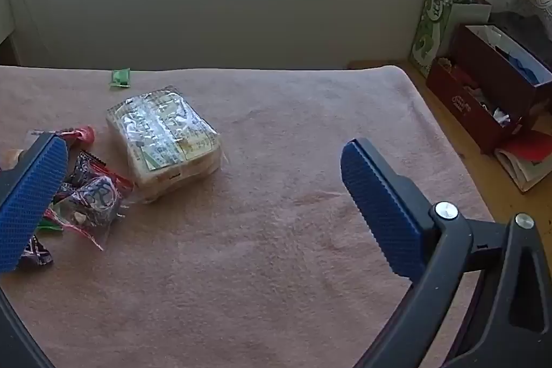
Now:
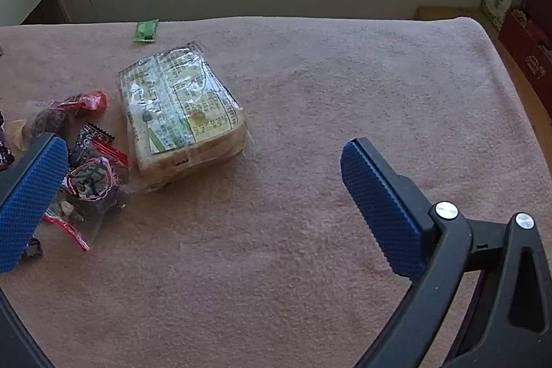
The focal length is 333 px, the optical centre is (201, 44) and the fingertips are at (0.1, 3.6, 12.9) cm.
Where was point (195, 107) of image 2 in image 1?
[182, 133]
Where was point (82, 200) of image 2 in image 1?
[93, 210]
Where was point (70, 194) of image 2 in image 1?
[81, 205]
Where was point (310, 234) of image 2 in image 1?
[280, 225]
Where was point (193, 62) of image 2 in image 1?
[175, 100]
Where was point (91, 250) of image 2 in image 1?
[102, 253]
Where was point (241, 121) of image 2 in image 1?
[218, 144]
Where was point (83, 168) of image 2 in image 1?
[89, 185]
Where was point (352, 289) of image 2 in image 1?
[320, 262]
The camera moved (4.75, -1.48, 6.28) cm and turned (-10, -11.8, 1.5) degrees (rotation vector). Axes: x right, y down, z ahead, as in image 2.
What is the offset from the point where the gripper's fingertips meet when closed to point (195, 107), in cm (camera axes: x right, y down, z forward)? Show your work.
Match in image 1: (182, 133)
Lens distortion: small
Without the rotation = (182, 133) rotated by (10, 11.8, -1.5) degrees = (252, 73)
Shift in x = 252 - 195 = 57 px
Pixels from centre = 252 - 201 = 51 px
Depth = (focal length × move right - pixels from centre × move ahead) / shift = (333 × 4.75 - 51 × 6.28) / 57 = (1581.75 - 320.28) / 57 = 1261.47 / 57 = 22.1 cm
Right of the camera = (x - centre x) × depth / focal length = (195 - 201) × 22.1 / 333 = -0.4 cm
Down from the camera = (y - centre y) × depth / focal length = (107 - 44) × 22.1 / 333 = 4.2 cm
Offset = (right, down, depth) - fingertips = (-0.4, 4.2, 22.1) - (0.1, 3.6, 12.9) = (-0.5, 0.6, 9.2) cm
Would the fingertips close on that exact spot? no
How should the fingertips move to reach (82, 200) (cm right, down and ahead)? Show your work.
Match in image 1: (93, 210)
Lens distortion: large, but it mostly cancels out here
Without the rotation = (93, 210) rotated by (10, 11.8, -1.5) degrees = (173, 139)
Shift in x = 173 - 82 = 91 px
Pixels from centre = 173 - 201 = -28 px
Depth = (focal length × move right - pixels from centre × move ahead) / shift = (333 × 4.75 - (-28) × 6.28) / 91 = (1581.75 - (-175.84)) / 91 = 1757.59 / 91 = 19.3 cm
Right of the camera ≈ -7.9 cm
Down from the camera ≈ 10.4 cm
Offset = (right, down, depth) - fingertips = (-7.9, 10.4, 19.3) - (0.1, 3.6, 12.9) = (-8.0, 6.8, 6.4) cm
Would the fingertips close on that exact spot? no
